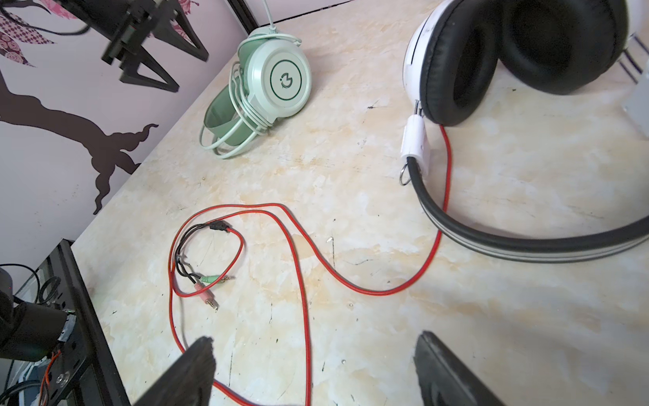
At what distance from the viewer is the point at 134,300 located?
35.7cm

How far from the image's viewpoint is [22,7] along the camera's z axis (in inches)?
18.35

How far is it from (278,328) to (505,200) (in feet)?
0.71

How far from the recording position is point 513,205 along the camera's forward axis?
0.21 m

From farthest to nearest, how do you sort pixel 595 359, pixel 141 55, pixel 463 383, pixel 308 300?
pixel 141 55, pixel 308 300, pixel 595 359, pixel 463 383

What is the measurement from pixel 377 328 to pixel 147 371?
0.26m

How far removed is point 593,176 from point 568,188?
17mm

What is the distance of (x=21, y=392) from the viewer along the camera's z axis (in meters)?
0.36

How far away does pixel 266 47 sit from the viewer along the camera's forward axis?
0.36 metres

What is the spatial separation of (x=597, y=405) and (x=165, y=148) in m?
0.71

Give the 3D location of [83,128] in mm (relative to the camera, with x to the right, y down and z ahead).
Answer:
(-547, -159, 573)

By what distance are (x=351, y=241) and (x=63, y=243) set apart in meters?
0.69

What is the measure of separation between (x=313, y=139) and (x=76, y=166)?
0.59 meters

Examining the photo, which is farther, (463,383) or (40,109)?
(40,109)

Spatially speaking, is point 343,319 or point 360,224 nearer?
point 343,319

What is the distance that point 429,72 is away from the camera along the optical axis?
21.8 centimetres

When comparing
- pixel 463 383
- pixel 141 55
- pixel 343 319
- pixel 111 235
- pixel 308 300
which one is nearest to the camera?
pixel 463 383

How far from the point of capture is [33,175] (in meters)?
0.53

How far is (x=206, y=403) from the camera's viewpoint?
88mm

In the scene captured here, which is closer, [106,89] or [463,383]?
[463,383]

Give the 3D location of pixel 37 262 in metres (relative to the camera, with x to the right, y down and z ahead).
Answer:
(-0.642, 0.126, 0.567)

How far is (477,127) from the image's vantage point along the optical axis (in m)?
0.26

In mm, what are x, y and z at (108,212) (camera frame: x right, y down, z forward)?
(-465, 19, 548)
